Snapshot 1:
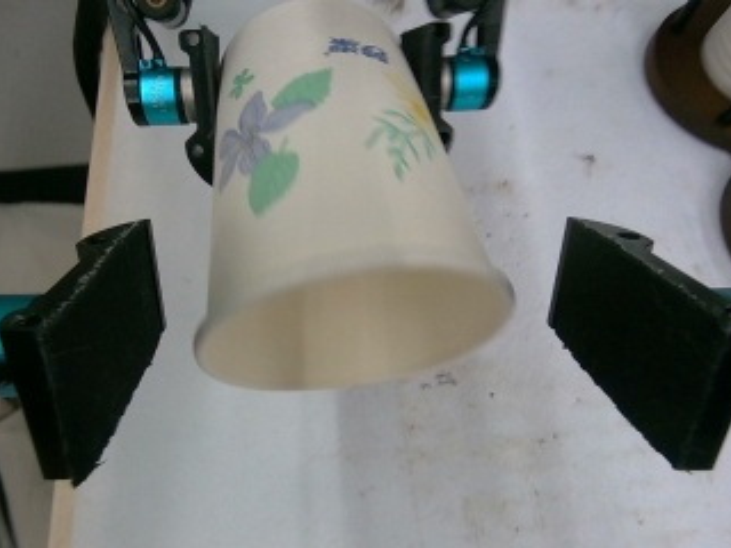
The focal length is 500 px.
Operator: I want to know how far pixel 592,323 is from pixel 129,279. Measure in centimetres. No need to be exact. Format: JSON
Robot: {"estimate_cm": 9}
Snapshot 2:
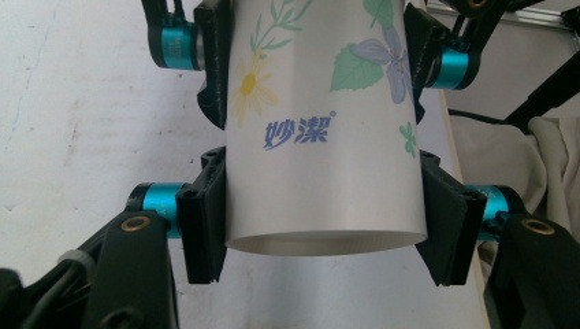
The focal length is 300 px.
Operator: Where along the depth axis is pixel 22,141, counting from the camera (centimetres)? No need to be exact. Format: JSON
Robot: {"estimate_cm": 19}
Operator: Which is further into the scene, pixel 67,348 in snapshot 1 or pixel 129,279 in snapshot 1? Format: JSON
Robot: {"estimate": "pixel 129,279 in snapshot 1"}
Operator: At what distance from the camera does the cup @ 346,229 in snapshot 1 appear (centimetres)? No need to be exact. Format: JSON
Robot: {"estimate_cm": 8}
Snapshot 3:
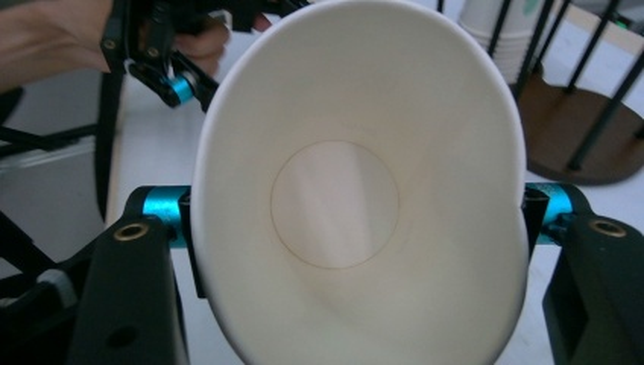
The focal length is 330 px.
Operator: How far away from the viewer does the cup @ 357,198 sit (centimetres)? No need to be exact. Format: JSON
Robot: {"estimate_cm": 11}
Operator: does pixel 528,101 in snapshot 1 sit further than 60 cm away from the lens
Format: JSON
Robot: {"estimate": false}
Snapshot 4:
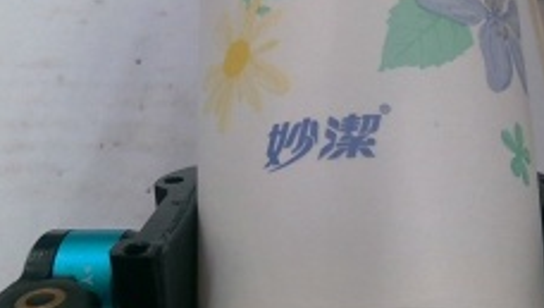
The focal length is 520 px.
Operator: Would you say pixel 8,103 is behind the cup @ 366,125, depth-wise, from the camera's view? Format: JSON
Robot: {"estimate": true}
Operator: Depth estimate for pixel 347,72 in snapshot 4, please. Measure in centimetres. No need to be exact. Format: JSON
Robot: {"estimate_cm": 6}
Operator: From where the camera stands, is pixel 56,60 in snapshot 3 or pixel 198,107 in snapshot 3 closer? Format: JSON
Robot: {"estimate": "pixel 56,60 in snapshot 3"}
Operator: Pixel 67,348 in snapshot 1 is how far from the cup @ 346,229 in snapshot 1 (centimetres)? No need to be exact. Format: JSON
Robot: {"estimate_cm": 5}
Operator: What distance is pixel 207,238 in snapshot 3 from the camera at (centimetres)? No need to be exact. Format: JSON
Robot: {"estimate_cm": 6}
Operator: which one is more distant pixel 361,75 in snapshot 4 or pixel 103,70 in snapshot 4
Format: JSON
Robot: {"estimate": "pixel 103,70 in snapshot 4"}
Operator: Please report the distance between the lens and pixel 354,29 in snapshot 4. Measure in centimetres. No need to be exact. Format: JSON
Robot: {"estimate_cm": 6}
